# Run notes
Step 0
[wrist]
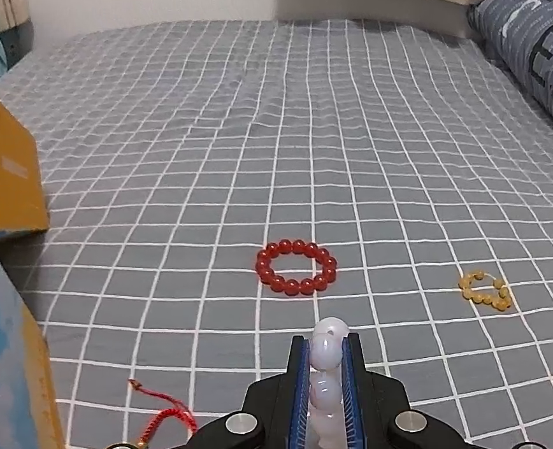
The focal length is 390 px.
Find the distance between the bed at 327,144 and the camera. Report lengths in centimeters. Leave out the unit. 59.1
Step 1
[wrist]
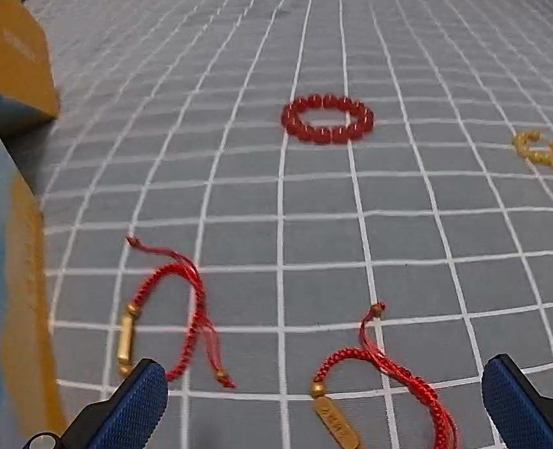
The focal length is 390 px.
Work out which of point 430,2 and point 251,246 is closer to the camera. point 251,246
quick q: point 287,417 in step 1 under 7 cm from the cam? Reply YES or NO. NO
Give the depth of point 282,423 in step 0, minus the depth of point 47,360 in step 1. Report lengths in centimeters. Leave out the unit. -11.8
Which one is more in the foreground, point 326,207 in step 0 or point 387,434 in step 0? point 387,434 in step 0
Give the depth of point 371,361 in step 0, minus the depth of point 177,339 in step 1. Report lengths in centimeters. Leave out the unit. 8.6
